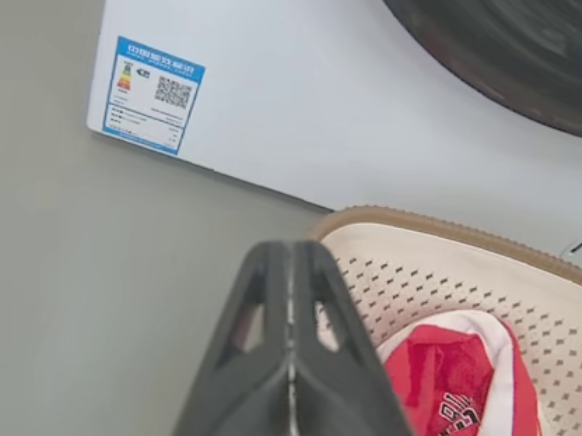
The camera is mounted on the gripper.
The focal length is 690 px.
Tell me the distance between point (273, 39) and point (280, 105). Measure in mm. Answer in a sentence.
I'd say 64 mm.
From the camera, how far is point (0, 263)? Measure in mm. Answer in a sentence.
That's 522 mm.
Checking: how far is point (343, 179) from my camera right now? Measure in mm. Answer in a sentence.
It's about 587 mm away.
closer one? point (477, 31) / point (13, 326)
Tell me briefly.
Point (477, 31), I think.
